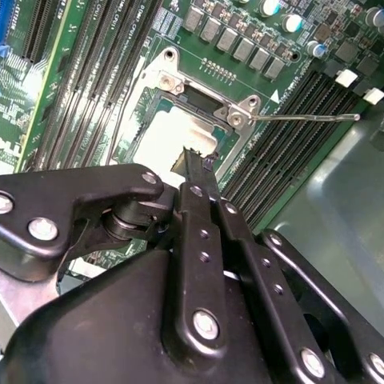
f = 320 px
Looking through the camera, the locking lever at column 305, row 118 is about 18.7 centimeters away.
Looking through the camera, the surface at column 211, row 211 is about 12.8 centimeters away.
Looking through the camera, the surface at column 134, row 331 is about 6.1 centimeters away.
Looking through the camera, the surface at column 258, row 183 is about 21.8 centimeters away.
